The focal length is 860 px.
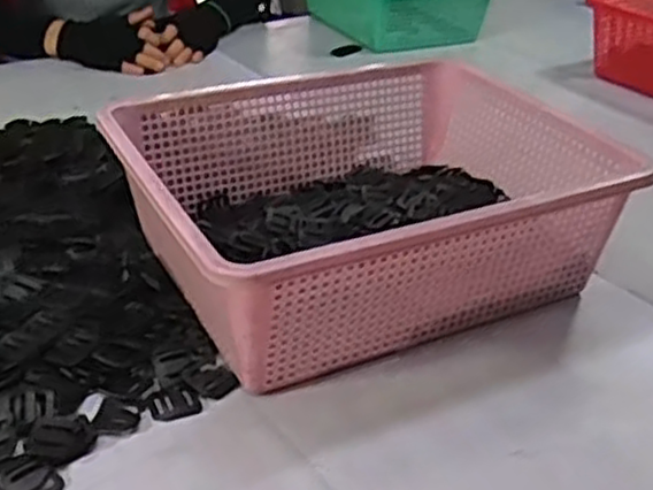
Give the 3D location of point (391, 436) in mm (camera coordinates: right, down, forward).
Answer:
(44, 130, 584)

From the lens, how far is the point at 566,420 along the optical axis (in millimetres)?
608

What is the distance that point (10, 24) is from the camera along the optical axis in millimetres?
1409

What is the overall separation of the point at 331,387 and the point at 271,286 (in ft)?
0.42

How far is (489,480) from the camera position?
0.55 m

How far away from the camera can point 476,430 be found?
59.5 centimetres

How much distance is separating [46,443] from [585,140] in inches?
19.50

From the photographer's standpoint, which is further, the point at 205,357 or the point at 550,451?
the point at 205,357

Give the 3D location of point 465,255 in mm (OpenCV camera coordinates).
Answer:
(101, 8, 625)

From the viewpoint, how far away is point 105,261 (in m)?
0.71

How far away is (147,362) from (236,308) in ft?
0.36

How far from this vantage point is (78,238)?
74.3 centimetres

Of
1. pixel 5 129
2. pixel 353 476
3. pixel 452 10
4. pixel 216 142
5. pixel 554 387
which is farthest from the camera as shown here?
pixel 452 10

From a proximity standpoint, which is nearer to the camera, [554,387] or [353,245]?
[353,245]

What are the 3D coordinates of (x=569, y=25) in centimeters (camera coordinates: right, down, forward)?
(46.1, -41.5, 161.2)

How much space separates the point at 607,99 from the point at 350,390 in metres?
0.69

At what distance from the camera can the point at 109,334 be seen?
64.4cm

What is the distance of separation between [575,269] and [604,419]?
14.0 cm

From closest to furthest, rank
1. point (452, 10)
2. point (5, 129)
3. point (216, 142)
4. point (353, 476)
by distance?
point (353, 476) < point (216, 142) < point (5, 129) < point (452, 10)

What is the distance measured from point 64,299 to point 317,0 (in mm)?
910

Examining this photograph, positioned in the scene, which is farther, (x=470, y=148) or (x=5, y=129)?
(x=5, y=129)

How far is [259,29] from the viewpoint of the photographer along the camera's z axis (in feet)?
4.84

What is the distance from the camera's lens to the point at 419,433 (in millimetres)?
590
